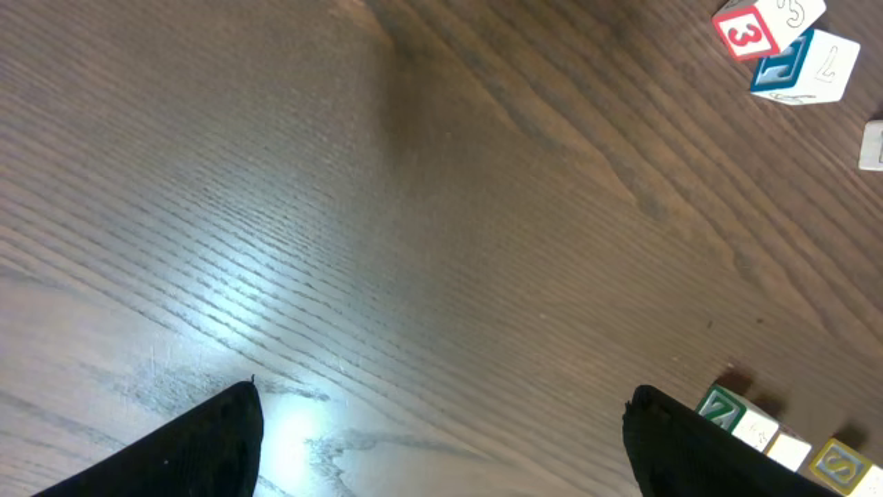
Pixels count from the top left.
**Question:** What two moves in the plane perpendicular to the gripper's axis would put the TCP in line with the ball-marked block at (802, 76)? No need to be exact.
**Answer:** Right 19 cm and up 5 cm.

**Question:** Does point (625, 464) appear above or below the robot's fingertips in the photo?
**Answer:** Below.

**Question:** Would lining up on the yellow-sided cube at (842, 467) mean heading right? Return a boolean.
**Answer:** True

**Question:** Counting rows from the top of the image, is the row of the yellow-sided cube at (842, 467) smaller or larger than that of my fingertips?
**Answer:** Larger.

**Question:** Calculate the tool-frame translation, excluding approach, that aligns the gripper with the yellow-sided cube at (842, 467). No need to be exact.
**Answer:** Right 29 cm and down 21 cm.

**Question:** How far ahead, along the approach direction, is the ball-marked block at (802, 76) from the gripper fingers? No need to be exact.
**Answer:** 18 cm.

